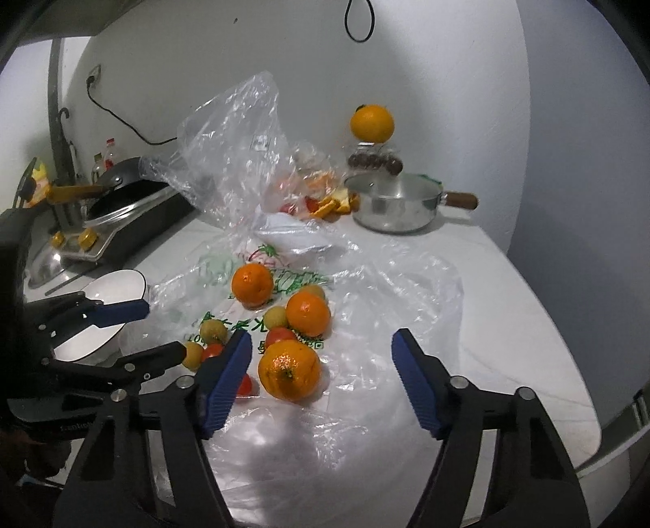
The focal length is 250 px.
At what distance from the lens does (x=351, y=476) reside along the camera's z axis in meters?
0.111

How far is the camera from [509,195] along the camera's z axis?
0.595 meters

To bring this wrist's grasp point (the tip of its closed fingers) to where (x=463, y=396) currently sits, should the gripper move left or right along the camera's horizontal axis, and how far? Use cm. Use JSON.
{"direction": "right", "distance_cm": 4.5}

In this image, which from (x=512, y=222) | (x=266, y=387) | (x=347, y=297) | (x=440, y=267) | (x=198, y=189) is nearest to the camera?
(x=266, y=387)

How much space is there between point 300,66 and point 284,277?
56.4 centimetres

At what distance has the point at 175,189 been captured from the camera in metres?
0.440

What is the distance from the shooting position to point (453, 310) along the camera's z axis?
0.183 m

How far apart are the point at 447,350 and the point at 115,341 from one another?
306 mm

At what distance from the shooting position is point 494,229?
0.665 m

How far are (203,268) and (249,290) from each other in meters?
0.078

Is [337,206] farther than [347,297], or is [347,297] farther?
[337,206]

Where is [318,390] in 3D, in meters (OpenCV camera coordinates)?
(-0.002, 0.095, 0.175)

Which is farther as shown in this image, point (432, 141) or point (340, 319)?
point (432, 141)

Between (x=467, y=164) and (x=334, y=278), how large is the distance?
0.588m

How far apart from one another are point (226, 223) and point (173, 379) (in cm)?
30.9

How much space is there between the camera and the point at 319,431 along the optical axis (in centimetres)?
13.5

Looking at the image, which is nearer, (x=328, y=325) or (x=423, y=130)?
(x=328, y=325)

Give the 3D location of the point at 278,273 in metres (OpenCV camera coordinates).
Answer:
(-0.053, 0.009, 0.305)

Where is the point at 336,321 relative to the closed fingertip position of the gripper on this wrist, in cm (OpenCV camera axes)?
(1.4, 1.6, 10.3)

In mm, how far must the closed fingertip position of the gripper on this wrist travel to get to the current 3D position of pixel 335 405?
73

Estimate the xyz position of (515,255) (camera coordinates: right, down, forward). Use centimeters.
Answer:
(45.6, -2.4, 45.7)

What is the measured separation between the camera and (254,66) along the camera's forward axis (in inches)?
19.47

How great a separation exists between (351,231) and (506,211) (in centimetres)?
60.1

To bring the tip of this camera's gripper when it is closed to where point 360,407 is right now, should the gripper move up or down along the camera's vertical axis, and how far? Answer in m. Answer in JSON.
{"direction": "down", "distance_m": 0.062}

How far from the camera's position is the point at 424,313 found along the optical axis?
0.206 m

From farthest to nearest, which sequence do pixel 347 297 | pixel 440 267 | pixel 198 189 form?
pixel 198 189
pixel 347 297
pixel 440 267

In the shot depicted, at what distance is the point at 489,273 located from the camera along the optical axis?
0.906ft
